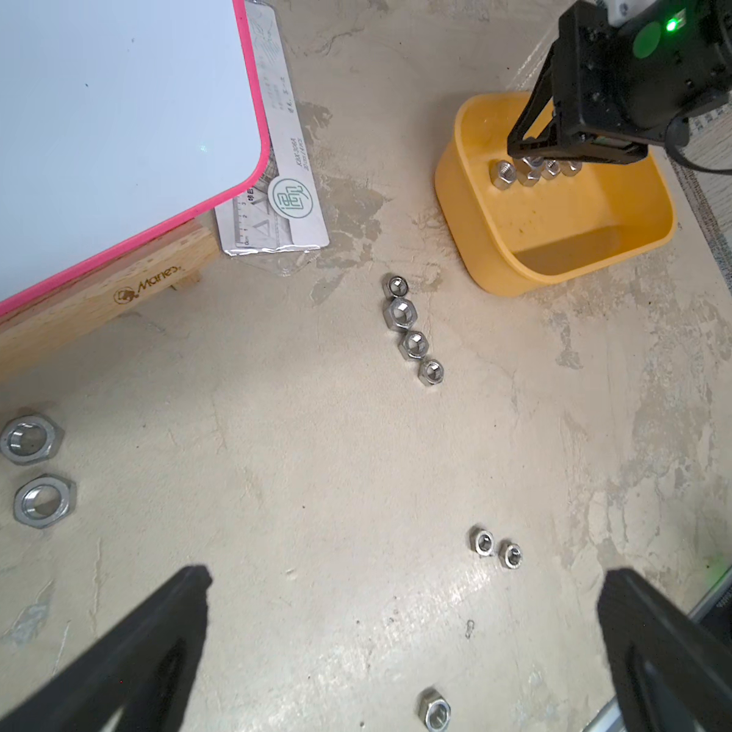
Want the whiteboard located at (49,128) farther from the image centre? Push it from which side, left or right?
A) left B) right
B

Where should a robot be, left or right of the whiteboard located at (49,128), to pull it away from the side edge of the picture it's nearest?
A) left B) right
B

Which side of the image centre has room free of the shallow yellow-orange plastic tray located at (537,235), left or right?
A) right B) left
B

